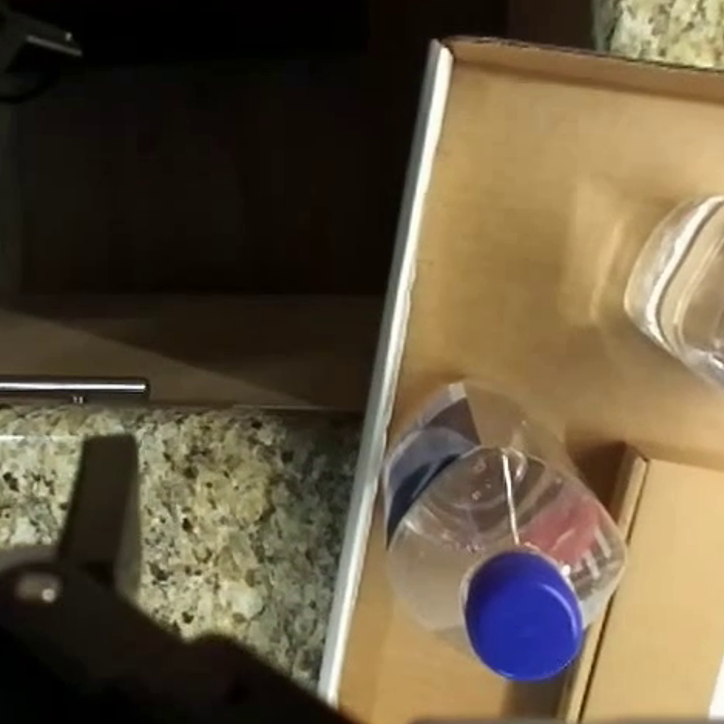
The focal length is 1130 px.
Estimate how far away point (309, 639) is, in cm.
50.4
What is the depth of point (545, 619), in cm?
29.8
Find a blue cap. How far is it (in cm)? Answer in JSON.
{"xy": [521, 608], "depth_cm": 29.9}
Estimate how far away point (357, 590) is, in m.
0.49
